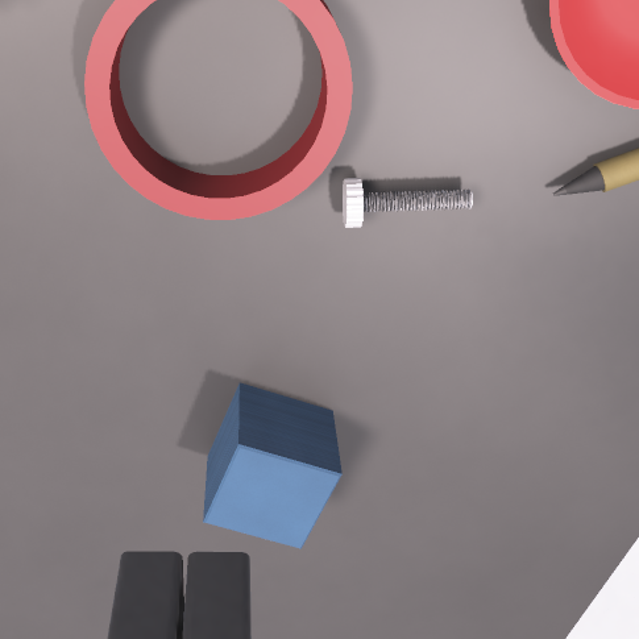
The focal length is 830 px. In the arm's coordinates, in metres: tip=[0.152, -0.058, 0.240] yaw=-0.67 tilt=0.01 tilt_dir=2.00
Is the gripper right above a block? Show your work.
Block: at (272, 467)
Going straight down, the gripper lands at: (228, 90)
Offset right in the picture ≈ 0.020 m
Offset up in the picture ≈ -0.144 m
Picture right, in the arm's axes = (cos(yaw), sin(yaw)) = (cos(-0.67), sin(-0.67)) = (0.784, -0.621)
Picture up, in the arm's axes = (-sin(yaw), cos(yaw)) = (0.621, 0.784)
Move = offset right × picture right + offset up × picture up = 0.020 × (0.784, -0.621) + (-0.144) × (0.621, 0.784) = (-0.074, -0.125) m
Goal = tip + move = (0.152, -0.058) + (-0.074, -0.125) = (0.078, -0.183) m
Distance to move = √((-0.074)² + (-0.125)²) = 0.145 m
Lined up (within 0.02 m)? 0.145 ≥ 0.02, so no
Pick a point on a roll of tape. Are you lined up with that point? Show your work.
Roll of tape: at (175, 178)
Going straight down, the gripper lands at: (228, 90)
Offset right in the picture ≈ -0.020 m
Offset up in the picture ≈ -0.030 m
Picture right, in the arm's axes = (cos(yaw), sin(yaw)) = (cos(-0.67), sin(-0.67)) = (0.784, -0.621)
Picture up, in the arm's axes = (-sin(yaw), cos(yaw)) = (0.621, 0.784)
Move = offset right × picture right + offset up × picture up = -0.020 × (0.784, -0.621) + (-0.030) × (0.621, 0.784) = (-0.034, -0.011) m
Goal = tip + move = (0.152, -0.058) + (-0.034, -0.011) = (0.118, -0.069) m
Distance to move = √((-0.034)² + (-0.011)²) = 0.036 m
Lined up (within 0.02 m)? 0.036 ≥ 0.02, so no
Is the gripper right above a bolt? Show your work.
Bolt: at (397, 200)
Going straight down, the gripper lands at: (228, 90)
Offset right in the picture ≈ 0.065 m
Offset up in the picture ≈ -0.039 m
Picture right, in the arm's axes = (cos(yaw), sin(yaw)) = (cos(-0.67), sin(-0.67)) = (0.784, -0.621)
Picture up, in the arm's axes = (-sin(yaw), cos(yaw)) = (0.621, 0.784)
Move = offset right × picture right + offset up × picture up = 0.065 × (0.784, -0.621) + (-0.039) × (0.621, 0.784) = (0.027, -0.071) m
Goal = tip + move = (0.152, -0.058) + (0.027, -0.071) = (0.179, -0.129) m
Distance to move = √(0.027² + (-0.071)²) = 0.076 m
Lined up (within 0.02 m)? 0.076 ≥ 0.02, so no
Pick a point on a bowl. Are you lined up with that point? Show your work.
Bowl: at (634, 25)
Going straight down, the gripper lands at: (228, 90)
Offset right in the picture ≈ 0.145 m
Offset up in the picture ≈ 0.025 m
Picture right, in the arm's axes = (cos(yaw), sin(yaw)) = (cos(-0.67), sin(-0.67)) = (0.784, -0.621)
Picture up, in the arm's axes = (-sin(yaw), cos(yaw)) = (0.621, 0.784)
Move = offset right × picture right + offset up × picture up = 0.145 × (0.784, -0.621) + 0.025 × (0.621, 0.784) = (0.129, -0.070) m
Goal = tip + move = (0.152, -0.058) + (0.129, -0.070) = (0.281, -0.128) m
Distance to move = √(0.129² + (-0.070)²) = 0.147 m
Lined up (within 0.02 m)? 0.147 ≥ 0.02, so no
